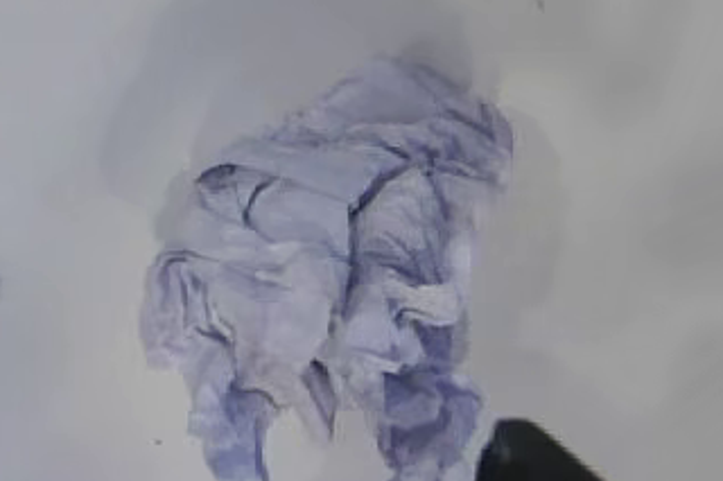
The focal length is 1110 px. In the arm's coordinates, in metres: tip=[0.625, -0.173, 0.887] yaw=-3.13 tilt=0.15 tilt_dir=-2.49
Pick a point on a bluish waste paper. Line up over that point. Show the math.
Bluish waste paper: pixel (306, 290)
Going straight down, the gripper lands at: (142, 200)
Offset right in the picture ≈ 0.022 m
Offset up in the picture ≈ -0.002 m
Picture right, in the arm's axes = (cos(yaw), sin(yaw)) = (cos(-3.13), sin(-3.13)) = (-1.000, -0.012)
Picture up, in the arm's axes = (-sin(yaw), cos(yaw)) = (0.012, -1.000)
Move = offset right · picture right + offset up · picture up = 0.022 · (-1.000, -0.012) + (-0.002) · (0.012, -1.000) = (-0.022, 0.002) m
New position = tip + move = (0.625, -0.173) + (-0.022, 0.002) = (0.603, -0.171) m
Length of the move = √((-0.022)² + 0.002²) = 0.022 m
Lined up to begin with (within 0.02 m)? 0.022 ≥ 0.02, so no
